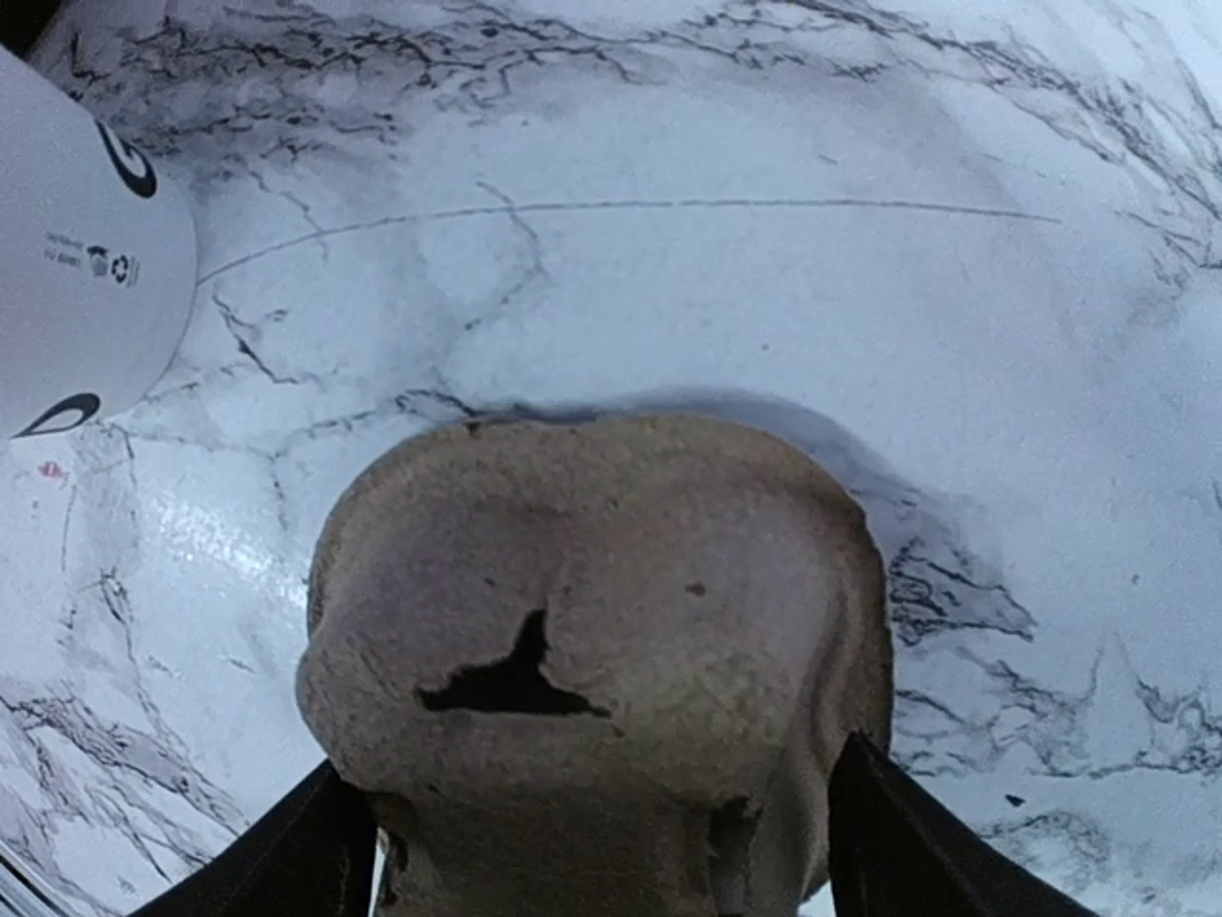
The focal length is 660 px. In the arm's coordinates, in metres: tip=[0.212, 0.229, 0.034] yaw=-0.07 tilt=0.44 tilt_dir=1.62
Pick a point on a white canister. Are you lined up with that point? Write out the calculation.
White canister: at (96, 228)
Going straight down, the gripper lands at: (602, 787)
Gap right in the image ~ -0.081 m
Gap up in the image ~ 0.090 m
Image right, in the arm's axes = (cos(yaw), sin(yaw)) = (cos(-0.07), sin(-0.07)) = (0.998, -0.070)
Image up, in the arm's axes = (-sin(yaw), cos(yaw)) = (0.070, 0.998)
Move = gap right * image right + gap up * image up = -0.081 * (0.998, -0.070) + 0.090 * (0.070, 0.998) = (-0.075, 0.095) m
New position = tip + move = (0.212, 0.229) + (-0.075, 0.095) = (0.137, 0.324) m
Distance to move = sqrt((-0.075)**2 + 0.095**2) = 0.121 m
Lined up (within 0.02 m)? 0.121 >= 0.02, so no
